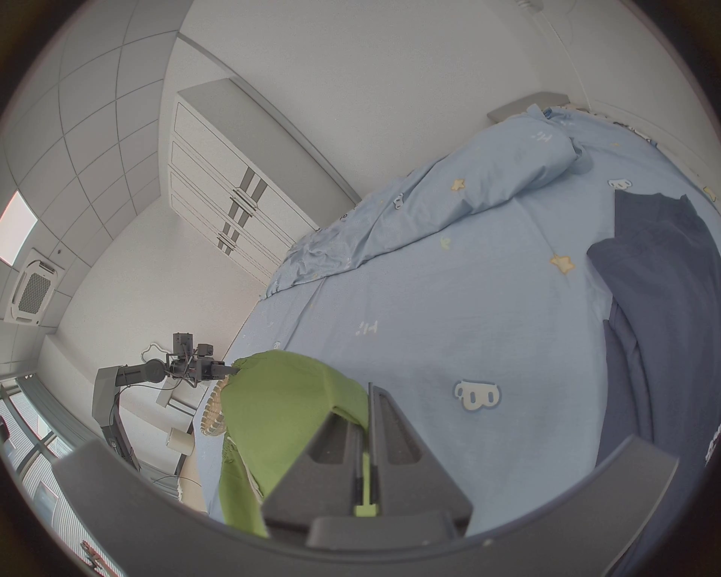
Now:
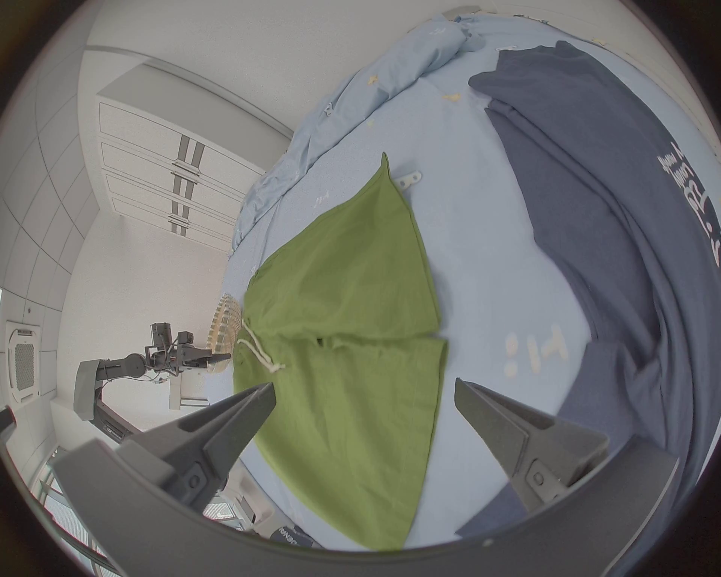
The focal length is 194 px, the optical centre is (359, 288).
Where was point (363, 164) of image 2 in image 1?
[427, 313]
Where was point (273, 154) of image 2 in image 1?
[331, 212]
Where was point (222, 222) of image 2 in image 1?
[267, 258]
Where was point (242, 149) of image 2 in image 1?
[303, 199]
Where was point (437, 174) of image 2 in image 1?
[519, 409]
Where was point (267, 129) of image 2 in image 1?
[332, 184]
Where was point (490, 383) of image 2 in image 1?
out of view
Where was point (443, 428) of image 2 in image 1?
out of view
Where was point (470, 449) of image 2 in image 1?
out of view
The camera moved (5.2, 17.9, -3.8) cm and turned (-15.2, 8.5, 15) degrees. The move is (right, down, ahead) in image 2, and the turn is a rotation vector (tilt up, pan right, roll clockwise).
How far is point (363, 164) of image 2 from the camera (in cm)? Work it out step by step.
Same point in image 1: (427, 313)
Lens distortion: too large to triangulate
Depth ≈ 34.0 cm
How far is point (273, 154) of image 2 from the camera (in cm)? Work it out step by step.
Same point in image 1: (331, 212)
Lens distortion: too large to triangulate
Depth ≈ 119.5 cm
